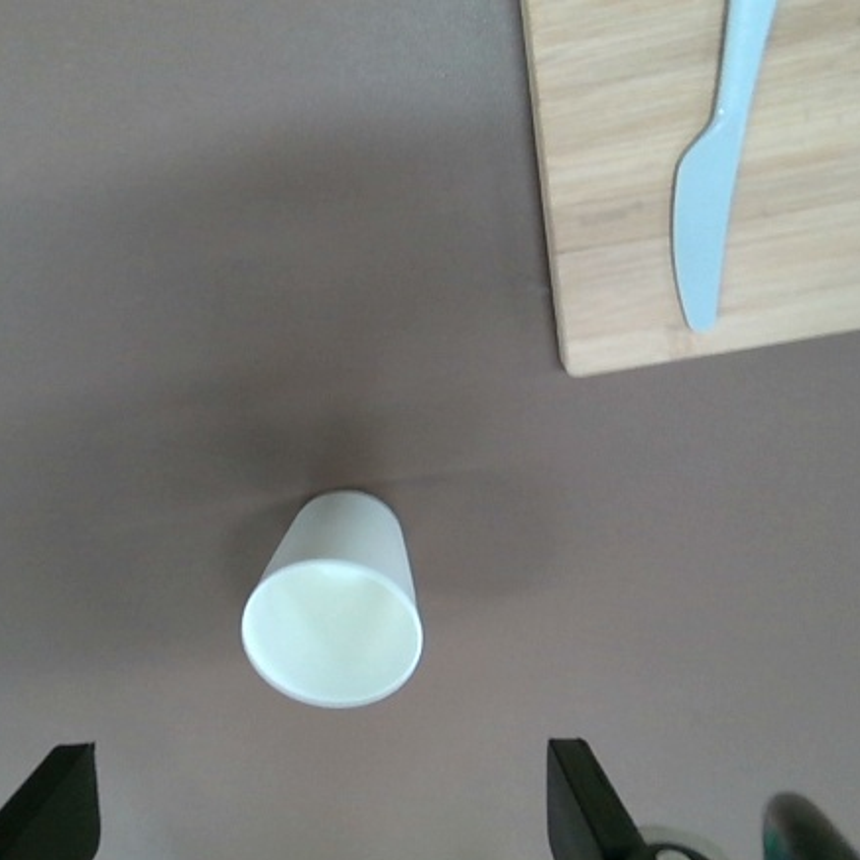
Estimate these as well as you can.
**Question:** Planning a pinch grasp on the cup at (309, 638): how wide is it? Measure in centimetres.
**Answer:** around 7.3 cm

